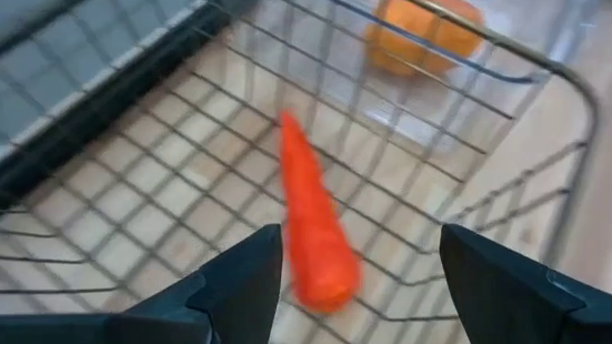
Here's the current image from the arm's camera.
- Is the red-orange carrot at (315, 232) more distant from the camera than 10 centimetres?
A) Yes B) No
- A
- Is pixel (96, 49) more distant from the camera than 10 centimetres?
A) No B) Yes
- B
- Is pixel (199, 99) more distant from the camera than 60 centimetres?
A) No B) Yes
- A
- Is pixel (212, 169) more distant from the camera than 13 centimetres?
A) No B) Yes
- B
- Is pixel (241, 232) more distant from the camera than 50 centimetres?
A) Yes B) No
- B
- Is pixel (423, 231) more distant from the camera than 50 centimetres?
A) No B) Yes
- A
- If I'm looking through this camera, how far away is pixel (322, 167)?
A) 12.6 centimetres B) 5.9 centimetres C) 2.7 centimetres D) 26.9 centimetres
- D
